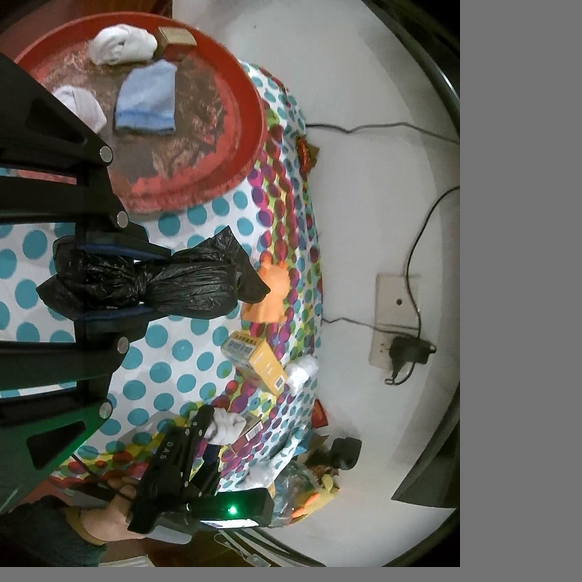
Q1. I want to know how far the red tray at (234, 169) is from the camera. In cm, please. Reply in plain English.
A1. Close to 22cm.

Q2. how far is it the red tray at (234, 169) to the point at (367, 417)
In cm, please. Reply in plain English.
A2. Around 51cm, point to point.

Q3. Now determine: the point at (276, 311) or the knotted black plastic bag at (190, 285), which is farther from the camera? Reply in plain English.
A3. It would be the point at (276, 311).

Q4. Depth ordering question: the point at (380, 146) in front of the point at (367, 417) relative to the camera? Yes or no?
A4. yes

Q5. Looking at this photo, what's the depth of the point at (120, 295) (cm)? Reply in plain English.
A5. The point at (120, 295) sits about 9cm away.

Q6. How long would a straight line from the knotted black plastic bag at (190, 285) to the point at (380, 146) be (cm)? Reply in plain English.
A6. It comes to 37cm.

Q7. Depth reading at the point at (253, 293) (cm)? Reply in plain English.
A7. Maybe 15cm.

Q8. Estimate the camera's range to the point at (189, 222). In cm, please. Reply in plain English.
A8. 22cm from the camera.

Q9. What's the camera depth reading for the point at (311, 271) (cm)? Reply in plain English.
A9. 36cm or so.

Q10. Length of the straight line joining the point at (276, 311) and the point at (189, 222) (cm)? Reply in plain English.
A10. Somewhere around 14cm.

